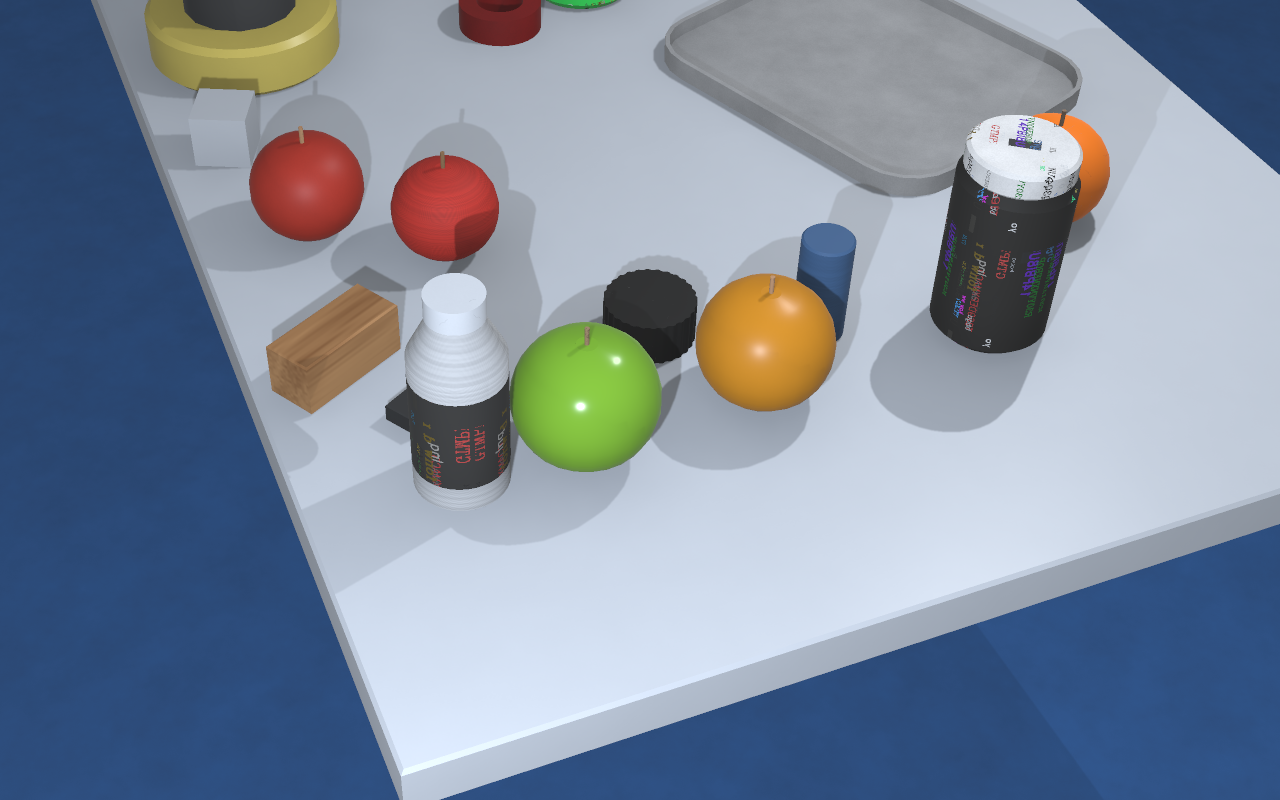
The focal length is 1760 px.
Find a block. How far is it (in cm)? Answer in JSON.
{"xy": [333, 348], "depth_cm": 91.4}
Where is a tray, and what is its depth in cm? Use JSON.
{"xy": [870, 79], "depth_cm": 117.8}
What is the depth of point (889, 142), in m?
1.124
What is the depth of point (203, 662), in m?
1.764
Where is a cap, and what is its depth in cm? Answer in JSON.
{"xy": [653, 311], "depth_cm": 95.7}
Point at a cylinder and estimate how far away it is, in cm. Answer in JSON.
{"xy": [828, 267], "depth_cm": 94.1}
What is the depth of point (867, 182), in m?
1.091
